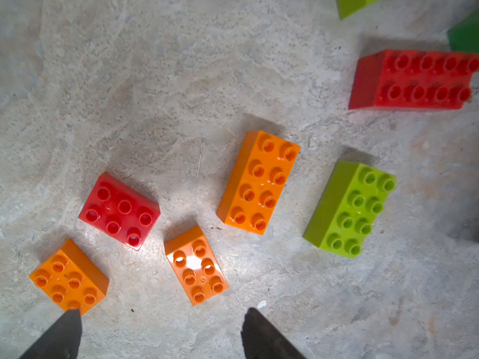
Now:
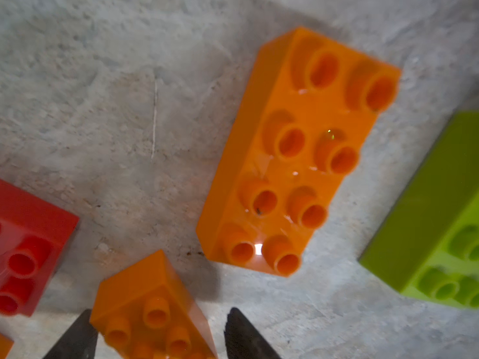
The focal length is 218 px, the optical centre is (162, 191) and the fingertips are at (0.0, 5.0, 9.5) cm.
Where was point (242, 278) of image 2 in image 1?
[241, 244]
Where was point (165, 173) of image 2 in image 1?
[203, 184]
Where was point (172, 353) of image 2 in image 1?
[206, 272]
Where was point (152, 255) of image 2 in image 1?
[193, 227]
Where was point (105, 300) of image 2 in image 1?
[171, 247]
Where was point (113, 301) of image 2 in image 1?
[176, 246]
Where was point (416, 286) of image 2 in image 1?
[325, 242]
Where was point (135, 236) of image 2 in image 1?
[185, 216]
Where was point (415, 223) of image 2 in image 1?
[324, 213]
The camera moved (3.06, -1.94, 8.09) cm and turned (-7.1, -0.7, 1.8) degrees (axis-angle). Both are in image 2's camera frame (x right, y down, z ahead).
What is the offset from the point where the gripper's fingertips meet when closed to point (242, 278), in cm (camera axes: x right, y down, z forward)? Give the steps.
In image 1: (241, 244)
Lens distortion: small
Corrected for the turn = (241, 244) rotated by (7.1, 0.7, -1.8) degrees = (243, 214)
Parallax in y = 214 − 278 = -64 px
Pixels from centre = 214 − 191 = 23 px
Depth = (focal length × move down − pixels from centre × move ahead) / parallax = (218 × (-1.94) − 23 × 8.09) / (-64) = (-422.92 − 186.07) / (-64) = -608.99 / (-64) = 9.5 cm
Right of the camera ≈ 3.5 cm
Down from the camera ≈ 3.5 cm
Offset = (right, down, depth) − fingertips = (3.5, 3.5, 9.5) − (0.0, 5.0, 9.5) = (3.5, -1.5, 0.0) cm
Between the fingers? maybe
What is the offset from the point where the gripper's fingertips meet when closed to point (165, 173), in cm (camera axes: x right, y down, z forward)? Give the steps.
In image 1: (203, 184)
Lens distortion: small
Corrected for the turn = (203, 184) rotated by (7.1, 0.7, -1.8) degrees = (206, 155)
Parallax in x = 206 − 165 = 41 px
Pixels from centre = 206 − 162 = 44 px
Depth = (focal length × move right − pixels from centre × move ahead) / parallax = (218 × 3.06 − 44 × 8.09) / 41 = (667.08 − 355.96) / 41 = 311.12 / 41 = 7.6 cm
Right of the camera = (x − centre x) × depth / focal length = (165 − 162) × 7.6 / 218 = 0.1 cm
Down from the camera = (y − centre y) × depth / focal length = (173 − 191) × 7.6 / 218 = -0.6 cm
Offset = (right, down, depth) − fingertips = (0.1, -0.6, 7.6) − (0.0, 5.0, 9.5) = (0.1, -5.6, -1.9) cm
Between the fingers? no
